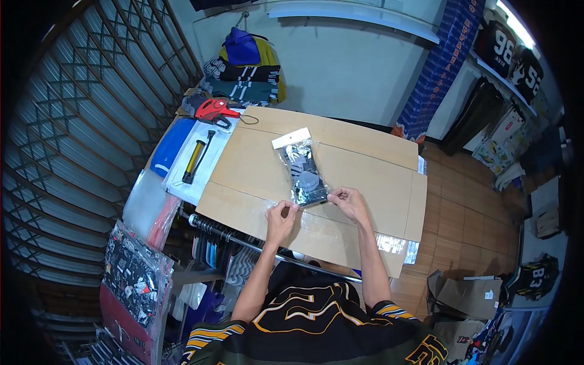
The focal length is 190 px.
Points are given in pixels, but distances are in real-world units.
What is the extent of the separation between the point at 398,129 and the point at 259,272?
1.535 meters

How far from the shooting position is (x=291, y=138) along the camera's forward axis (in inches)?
25.81

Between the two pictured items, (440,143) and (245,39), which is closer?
(245,39)

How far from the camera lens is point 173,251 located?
98.5cm

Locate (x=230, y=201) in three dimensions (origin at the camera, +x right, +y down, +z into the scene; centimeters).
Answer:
(-19.9, 5.1, 62.5)

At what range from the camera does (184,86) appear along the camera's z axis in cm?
155.9

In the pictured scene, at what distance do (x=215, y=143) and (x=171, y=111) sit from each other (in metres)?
1.383

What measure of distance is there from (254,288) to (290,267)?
31.8cm

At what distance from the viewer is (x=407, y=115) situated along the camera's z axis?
1204 mm

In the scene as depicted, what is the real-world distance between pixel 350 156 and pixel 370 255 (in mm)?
345

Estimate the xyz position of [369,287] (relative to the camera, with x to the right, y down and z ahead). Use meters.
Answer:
(0.208, 0.257, 0.396)

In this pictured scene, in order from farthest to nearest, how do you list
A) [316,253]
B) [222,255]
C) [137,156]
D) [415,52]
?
[137,156] → [415,52] → [222,255] → [316,253]

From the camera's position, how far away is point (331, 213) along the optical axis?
22.40 inches

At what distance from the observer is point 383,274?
0.395 meters

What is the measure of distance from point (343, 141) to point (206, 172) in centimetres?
53.3

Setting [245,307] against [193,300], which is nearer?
[245,307]

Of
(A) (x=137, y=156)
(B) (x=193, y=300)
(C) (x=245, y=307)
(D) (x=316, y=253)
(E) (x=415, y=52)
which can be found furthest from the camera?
(A) (x=137, y=156)

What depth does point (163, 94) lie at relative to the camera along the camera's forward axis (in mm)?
1366

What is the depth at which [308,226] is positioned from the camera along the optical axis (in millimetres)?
565

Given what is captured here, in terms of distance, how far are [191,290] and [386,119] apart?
2034mm

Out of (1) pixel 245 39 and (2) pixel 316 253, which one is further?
(1) pixel 245 39

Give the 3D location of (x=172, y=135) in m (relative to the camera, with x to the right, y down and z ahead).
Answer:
(-0.682, -0.300, 0.913)

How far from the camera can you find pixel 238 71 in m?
0.947
